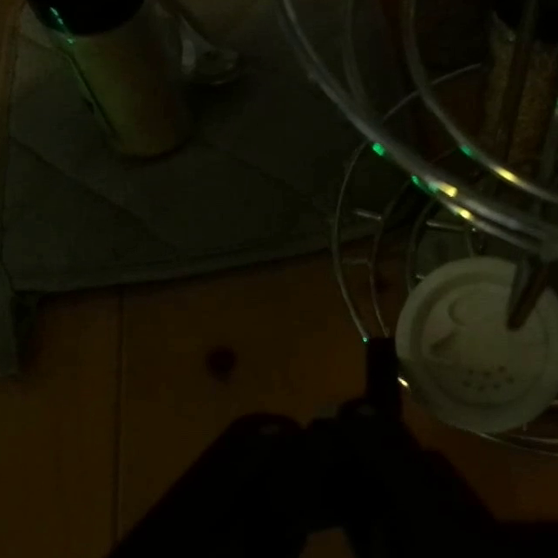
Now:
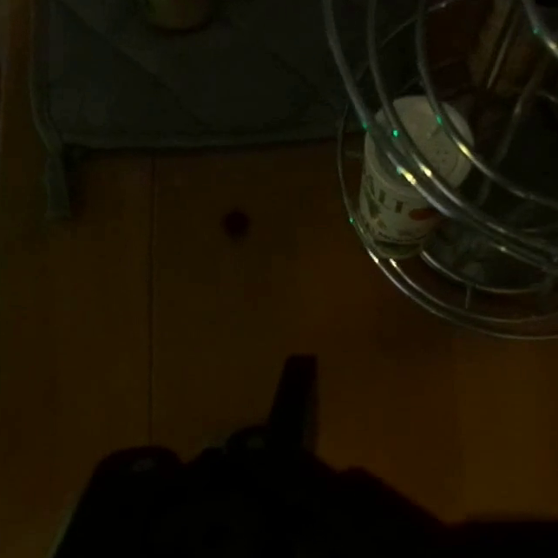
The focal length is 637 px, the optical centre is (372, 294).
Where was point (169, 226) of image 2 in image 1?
[139, 372]
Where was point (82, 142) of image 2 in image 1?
[37, 287]
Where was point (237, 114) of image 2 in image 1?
[216, 236]
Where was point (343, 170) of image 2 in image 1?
[345, 283]
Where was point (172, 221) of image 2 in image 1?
[142, 367]
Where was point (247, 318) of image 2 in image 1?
hidden
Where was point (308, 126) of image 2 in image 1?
[299, 238]
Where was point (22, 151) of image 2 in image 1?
out of view
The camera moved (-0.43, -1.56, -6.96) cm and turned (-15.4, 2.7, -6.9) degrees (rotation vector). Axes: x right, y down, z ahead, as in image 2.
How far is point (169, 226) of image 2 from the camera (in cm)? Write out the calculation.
Match in image 1: (139, 372)
Lens distortion: small
With the camera's turn undone = (139, 372) rotated by (15.4, -2.7, 6.9) degrees = (104, 169)
Parallax in x = 104 - 169 = -65 px
Pixels from centre = 104 - 372 = -268 px
Depth = (focal length · move right - pixels from centre · move ahead) / parallax = (637 · (-0.43) - (-268) · (-6.96)) / (-65) = (-273.91 - 1865.28) / (-65) = -2139.19 / (-65) = 32.9 cm
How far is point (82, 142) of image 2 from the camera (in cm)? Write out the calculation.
Match in image 1: (37, 287)
Lens distortion: small
With the camera's turn undone = (37, 287) rotated by (15.4, -2.7, 6.9) degrees = (-6, 62)
Parallax in x = -6 - 82 = -88 px
Pixels from centre = -6 - 372 = -378 px
Depth = (focal length · move right - pixels from centre · move ahead) / parallax = (637 · (-0.43) - (-378) · (-6.96)) / (-88) = (-273.91 - 2630.88) / (-88) = -2904.79 / (-88) = 33.0 cm
